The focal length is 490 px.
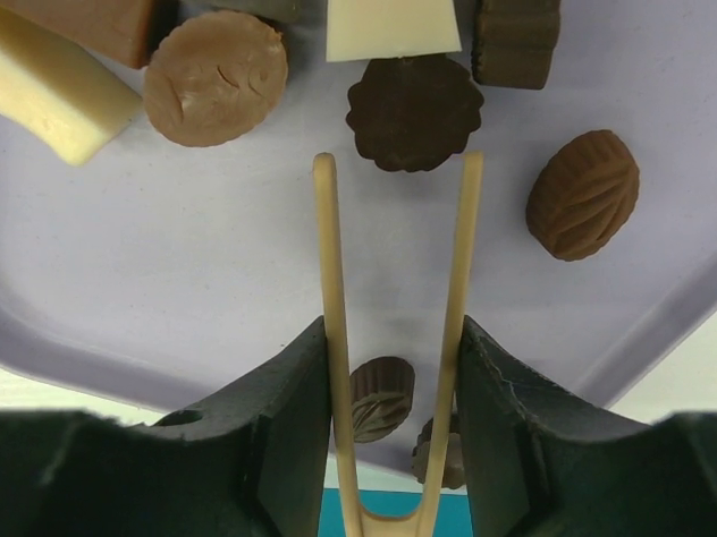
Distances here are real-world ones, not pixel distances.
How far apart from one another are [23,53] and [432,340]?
135 mm

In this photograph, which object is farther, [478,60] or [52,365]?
[52,365]

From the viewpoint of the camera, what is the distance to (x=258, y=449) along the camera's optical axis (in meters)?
0.064

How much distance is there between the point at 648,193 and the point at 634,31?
4.6 cm

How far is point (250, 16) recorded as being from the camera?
0.326 feet

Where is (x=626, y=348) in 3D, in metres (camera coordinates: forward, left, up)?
(0.170, -0.098, -0.029)

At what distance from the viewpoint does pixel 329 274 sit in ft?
0.411

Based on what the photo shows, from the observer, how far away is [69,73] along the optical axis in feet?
0.367

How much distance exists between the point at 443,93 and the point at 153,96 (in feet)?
0.208

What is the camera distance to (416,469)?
0.609 ft

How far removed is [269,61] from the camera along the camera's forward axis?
10.3 cm

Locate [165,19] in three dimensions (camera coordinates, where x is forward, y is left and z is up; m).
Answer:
(0.105, 0.040, 0.052)

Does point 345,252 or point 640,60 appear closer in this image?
point 640,60

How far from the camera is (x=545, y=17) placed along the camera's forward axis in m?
0.094

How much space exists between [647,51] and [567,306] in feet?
0.267

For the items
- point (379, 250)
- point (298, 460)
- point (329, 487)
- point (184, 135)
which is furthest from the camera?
point (329, 487)

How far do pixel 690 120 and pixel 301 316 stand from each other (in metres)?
0.129

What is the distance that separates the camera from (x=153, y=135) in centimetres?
13.2

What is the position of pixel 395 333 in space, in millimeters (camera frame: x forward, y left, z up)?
(170, -13, -23)

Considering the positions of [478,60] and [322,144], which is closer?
[478,60]

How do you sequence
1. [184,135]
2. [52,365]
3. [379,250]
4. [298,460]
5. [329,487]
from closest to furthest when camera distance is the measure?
1. [298,460]
2. [184,135]
3. [379,250]
4. [52,365]
5. [329,487]

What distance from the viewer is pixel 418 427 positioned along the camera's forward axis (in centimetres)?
19.5

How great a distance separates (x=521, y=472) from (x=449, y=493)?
0.189m
